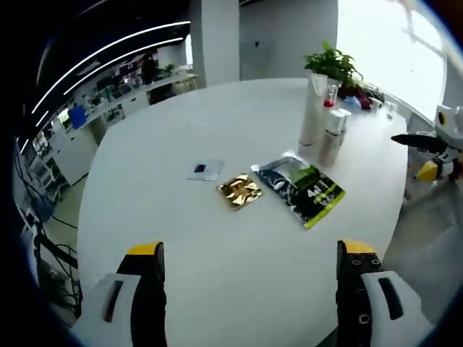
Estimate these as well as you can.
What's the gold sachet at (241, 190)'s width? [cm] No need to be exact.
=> roughly 6 cm
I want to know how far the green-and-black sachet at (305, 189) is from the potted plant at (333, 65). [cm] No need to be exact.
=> Just about 89 cm.
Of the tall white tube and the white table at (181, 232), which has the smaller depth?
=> Closer: the white table
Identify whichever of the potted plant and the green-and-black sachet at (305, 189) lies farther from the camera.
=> That would be the potted plant.
